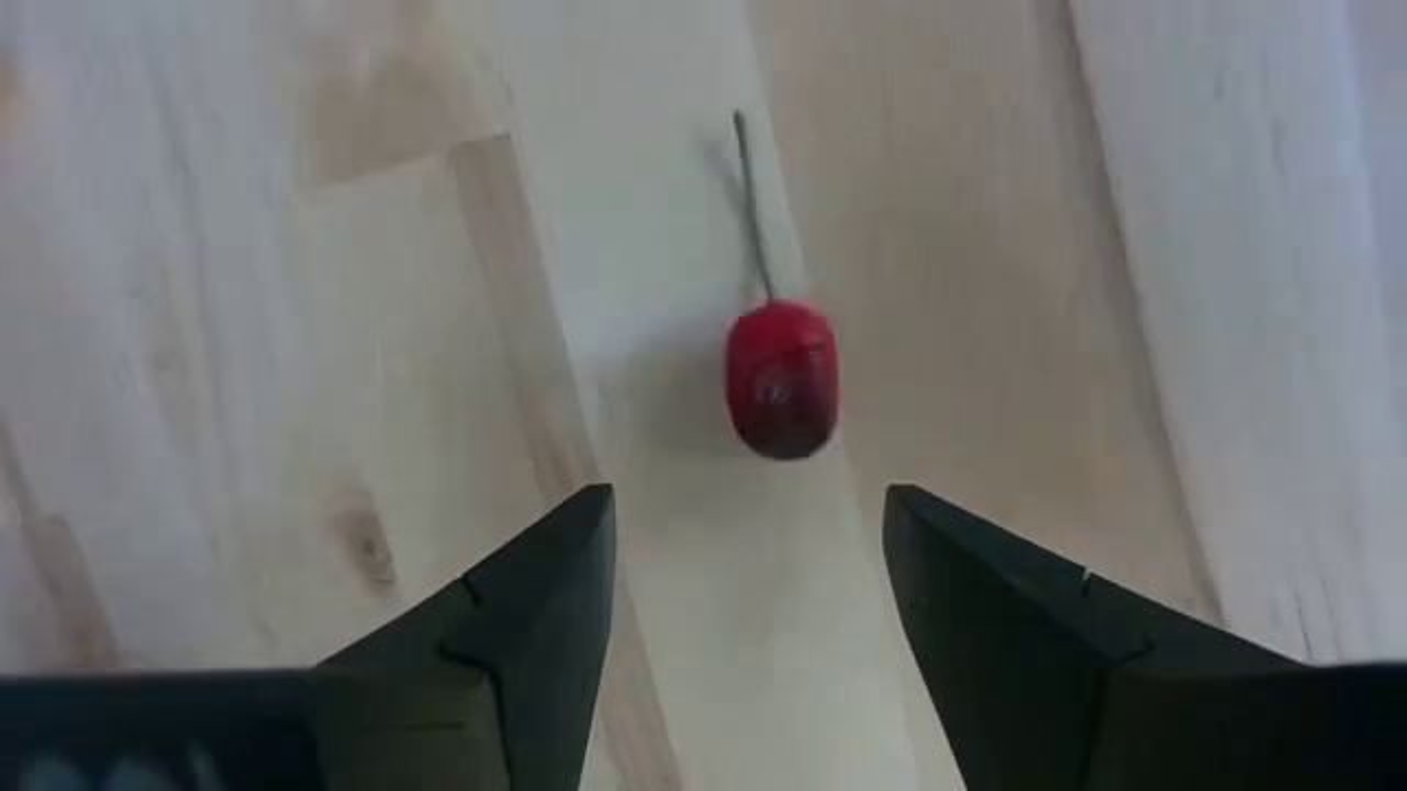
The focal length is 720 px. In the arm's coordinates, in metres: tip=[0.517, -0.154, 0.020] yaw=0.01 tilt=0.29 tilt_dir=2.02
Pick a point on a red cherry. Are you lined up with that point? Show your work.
Red cherry: pixel (781, 381)
Spot straight below the gripper: (774, 486)
Gap right in the image ≈ 0.001 m
Gap up in the image ≈ 0.020 m
Image right, in the arm's axes = (cos(yaw), sin(yaw)) = (cos(0.01), sin(0.01)) = (1.000, 0.010)
Image up, in the arm's axes = (-sin(yaw), cos(yaw)) = (-0.010, 1.000)
Move = gap right × image right + gap up × image up = 0.001 × (1.000, 0.010) + 0.020 × (-0.010, 1.000) = (0.001, 0.020) m
New position = tip + move = (0.517, -0.154) + (0.001, 0.020) = (0.518, -0.134) m
Distance to move = √(0.001² + 0.020²) = 0.02002 m
Lined up (within 0.02 m)? 0.02002 ≥ 0.02, so no
